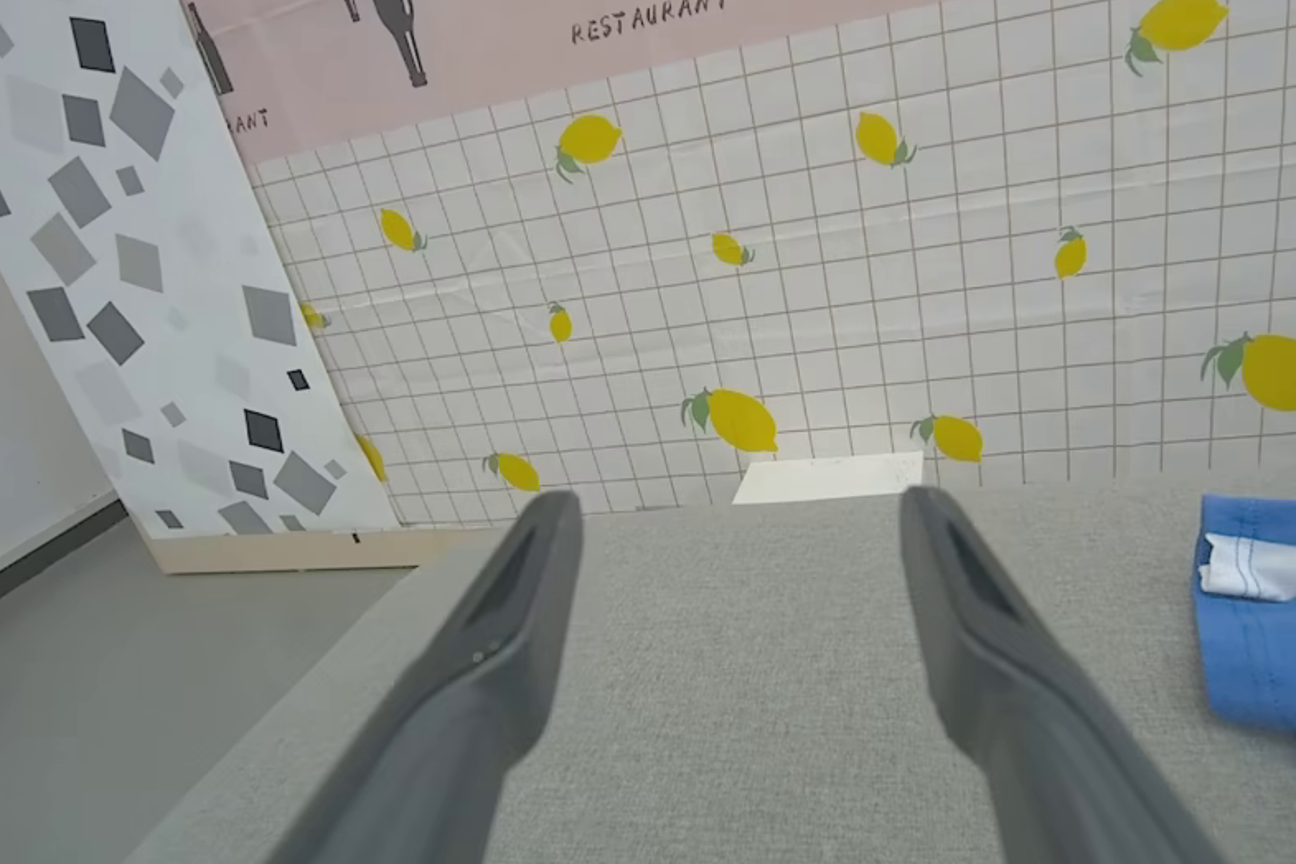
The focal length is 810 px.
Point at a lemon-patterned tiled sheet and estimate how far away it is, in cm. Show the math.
Location: (970, 228)
Edge pixels: (828, 28), (901, 449)
Size in the image = sqrt((901 - 828)**2 + (449 - 28)**2) = 427 px
True size ~ 46.4 cm
Distance = focal length * true size / size in the image = 810 * 46.4 / 427 = 88.0 cm
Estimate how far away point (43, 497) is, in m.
1.654
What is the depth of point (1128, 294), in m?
0.827
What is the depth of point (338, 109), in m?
0.948
